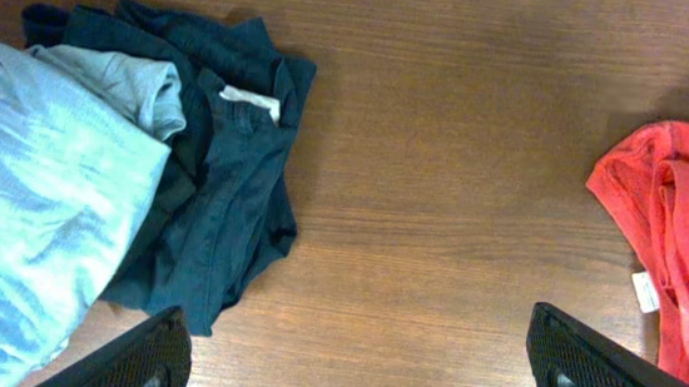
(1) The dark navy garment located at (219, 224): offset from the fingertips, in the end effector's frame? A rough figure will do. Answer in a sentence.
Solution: It's 10 cm to the left, 9 cm down and 18 cm forward.
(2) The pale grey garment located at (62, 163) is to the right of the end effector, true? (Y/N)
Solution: N
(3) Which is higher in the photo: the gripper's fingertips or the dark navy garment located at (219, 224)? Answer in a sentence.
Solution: In the photo, the dark navy garment located at (219, 224) appears higher than the gripper's fingertips.
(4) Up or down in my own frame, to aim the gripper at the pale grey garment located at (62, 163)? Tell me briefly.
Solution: Move down.
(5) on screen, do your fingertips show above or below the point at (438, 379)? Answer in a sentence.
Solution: The fingertips appear above the point at (438, 379) in the picture.
